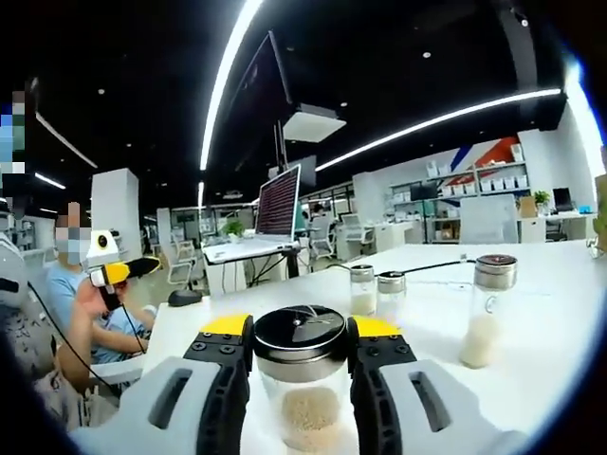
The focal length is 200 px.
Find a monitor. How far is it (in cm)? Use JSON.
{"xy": [279, 194], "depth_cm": 70.6}
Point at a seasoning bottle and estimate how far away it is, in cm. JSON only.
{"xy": [363, 294], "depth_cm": 33.0}
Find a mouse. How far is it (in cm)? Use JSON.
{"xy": [182, 298], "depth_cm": 43.2}
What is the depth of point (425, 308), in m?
0.30
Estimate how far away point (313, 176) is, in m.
1.94
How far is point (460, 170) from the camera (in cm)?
371.6
